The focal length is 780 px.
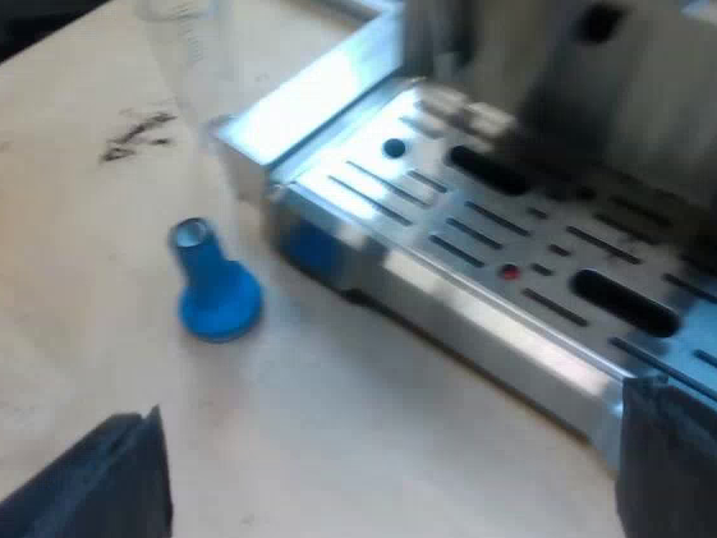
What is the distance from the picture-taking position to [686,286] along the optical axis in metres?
0.379

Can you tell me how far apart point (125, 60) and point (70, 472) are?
2.041 feet

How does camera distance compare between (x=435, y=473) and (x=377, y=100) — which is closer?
(x=435, y=473)

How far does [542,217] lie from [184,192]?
0.835ft

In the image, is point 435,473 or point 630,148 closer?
point 435,473

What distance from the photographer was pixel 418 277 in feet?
1.331

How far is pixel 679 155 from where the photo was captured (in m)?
0.403

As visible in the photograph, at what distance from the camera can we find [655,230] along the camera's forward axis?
1.324 ft

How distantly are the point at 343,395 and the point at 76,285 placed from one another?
0.196 metres

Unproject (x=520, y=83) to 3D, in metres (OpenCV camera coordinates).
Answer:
(0.093, -0.106, 0.447)

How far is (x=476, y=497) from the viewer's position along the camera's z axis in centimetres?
38.4

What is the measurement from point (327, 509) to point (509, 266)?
153 mm

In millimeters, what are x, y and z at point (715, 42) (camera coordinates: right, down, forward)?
(159, -101, 349)

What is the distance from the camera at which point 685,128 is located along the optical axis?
15.38 inches

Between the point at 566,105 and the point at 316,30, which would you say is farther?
the point at 316,30

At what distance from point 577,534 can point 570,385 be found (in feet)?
0.236

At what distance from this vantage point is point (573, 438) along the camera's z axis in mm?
397

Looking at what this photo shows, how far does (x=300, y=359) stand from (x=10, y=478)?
16.5 cm

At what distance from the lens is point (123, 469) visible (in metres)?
0.093

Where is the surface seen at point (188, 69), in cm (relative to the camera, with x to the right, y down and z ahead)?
(-10.9, -12.8, 50.6)

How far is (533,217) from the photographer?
16.47 inches

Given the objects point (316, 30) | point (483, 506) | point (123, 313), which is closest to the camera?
point (483, 506)

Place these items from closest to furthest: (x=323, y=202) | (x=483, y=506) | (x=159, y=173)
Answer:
(x=483, y=506)
(x=323, y=202)
(x=159, y=173)
